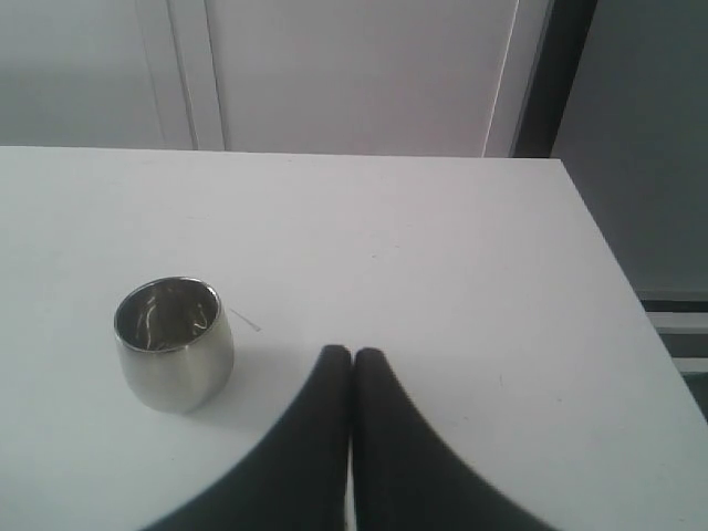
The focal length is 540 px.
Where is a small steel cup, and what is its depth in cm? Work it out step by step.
Pixel: (173, 334)
Endpoints: (159, 280), (191, 409)
Size in pixels = sqrt((191 - 159)^2 + (409 - 280)^2) = 133 px
True size ≈ 9.3 cm
Distance = focal length * true size / size in pixels = 540 * 9.3 / 133 = 37.8 cm
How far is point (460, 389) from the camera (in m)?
0.419
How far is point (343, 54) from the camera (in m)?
1.015
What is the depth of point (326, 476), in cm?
7.0
